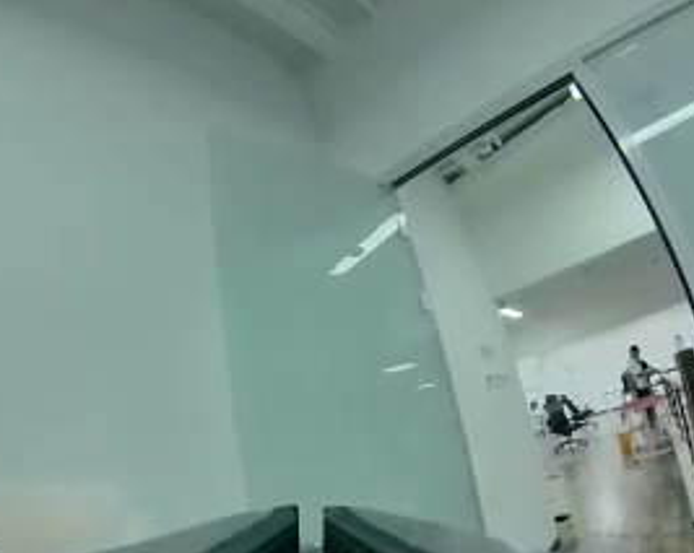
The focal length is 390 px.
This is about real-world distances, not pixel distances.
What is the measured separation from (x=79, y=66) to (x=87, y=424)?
112.8 centimetres

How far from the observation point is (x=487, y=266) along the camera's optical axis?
3284 millimetres

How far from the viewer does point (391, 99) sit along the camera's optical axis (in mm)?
1796

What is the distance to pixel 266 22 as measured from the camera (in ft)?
6.53

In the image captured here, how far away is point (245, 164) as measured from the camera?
4.035 feet

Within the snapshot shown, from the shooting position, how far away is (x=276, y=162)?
133.5cm

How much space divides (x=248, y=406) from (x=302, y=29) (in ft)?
6.46

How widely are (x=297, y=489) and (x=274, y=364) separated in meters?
0.32

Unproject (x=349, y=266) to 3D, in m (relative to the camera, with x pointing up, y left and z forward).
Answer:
(0.035, -0.010, 1.333)

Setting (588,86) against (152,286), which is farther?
(588,86)

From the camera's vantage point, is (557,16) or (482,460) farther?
(482,460)

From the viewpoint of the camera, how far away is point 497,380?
268.2cm

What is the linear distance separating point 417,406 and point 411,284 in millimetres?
472

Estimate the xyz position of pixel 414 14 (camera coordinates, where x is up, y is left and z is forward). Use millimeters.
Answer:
(1302, -354, 1789)

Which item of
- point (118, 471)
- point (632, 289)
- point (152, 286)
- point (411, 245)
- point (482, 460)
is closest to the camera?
point (118, 471)

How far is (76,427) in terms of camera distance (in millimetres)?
625

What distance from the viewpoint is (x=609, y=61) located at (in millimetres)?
1204

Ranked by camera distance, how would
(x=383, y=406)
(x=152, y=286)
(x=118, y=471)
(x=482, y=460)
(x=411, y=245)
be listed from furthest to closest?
1. (x=482, y=460)
2. (x=411, y=245)
3. (x=383, y=406)
4. (x=152, y=286)
5. (x=118, y=471)

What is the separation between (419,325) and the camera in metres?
1.44

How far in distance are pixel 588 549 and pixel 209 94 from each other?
146.15 inches

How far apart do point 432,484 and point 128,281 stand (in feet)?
3.56

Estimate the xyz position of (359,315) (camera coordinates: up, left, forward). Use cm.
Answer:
(-12.5, -4.3, 126.3)

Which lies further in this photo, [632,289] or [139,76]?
[632,289]
